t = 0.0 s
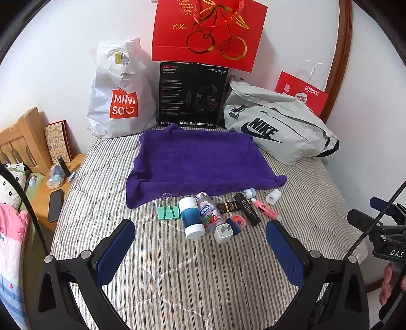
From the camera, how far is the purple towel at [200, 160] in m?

0.421

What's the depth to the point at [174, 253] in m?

0.250

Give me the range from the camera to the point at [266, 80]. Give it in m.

0.505

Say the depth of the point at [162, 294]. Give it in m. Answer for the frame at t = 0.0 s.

0.195

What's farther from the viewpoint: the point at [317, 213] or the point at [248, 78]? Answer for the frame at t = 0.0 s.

point at [248, 78]

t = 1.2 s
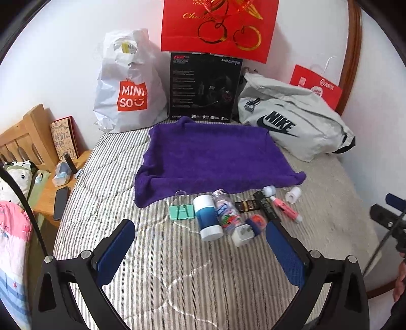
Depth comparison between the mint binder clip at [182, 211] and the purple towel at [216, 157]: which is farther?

purple towel

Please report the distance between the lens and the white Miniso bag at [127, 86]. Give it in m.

0.325

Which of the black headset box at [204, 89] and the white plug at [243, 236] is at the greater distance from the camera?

black headset box

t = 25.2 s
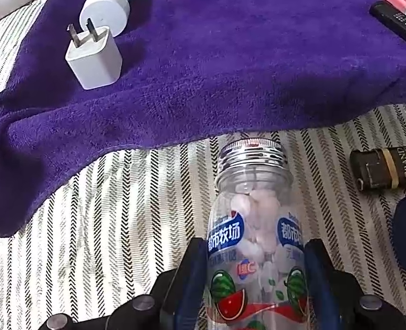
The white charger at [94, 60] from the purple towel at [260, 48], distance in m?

0.101

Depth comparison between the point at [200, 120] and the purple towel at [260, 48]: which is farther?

purple towel at [260, 48]

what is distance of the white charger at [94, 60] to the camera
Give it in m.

0.157

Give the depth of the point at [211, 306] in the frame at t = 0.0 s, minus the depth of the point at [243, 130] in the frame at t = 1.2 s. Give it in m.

-0.251

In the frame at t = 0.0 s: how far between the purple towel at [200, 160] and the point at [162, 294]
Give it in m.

0.333

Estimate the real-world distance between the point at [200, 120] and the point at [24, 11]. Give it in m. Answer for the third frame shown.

0.297

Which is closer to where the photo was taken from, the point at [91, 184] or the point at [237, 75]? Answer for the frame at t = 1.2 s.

point at [91, 184]

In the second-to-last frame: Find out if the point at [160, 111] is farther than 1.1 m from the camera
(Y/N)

N

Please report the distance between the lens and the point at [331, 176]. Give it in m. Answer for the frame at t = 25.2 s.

0.135

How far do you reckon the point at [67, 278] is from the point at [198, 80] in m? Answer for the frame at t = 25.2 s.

0.114

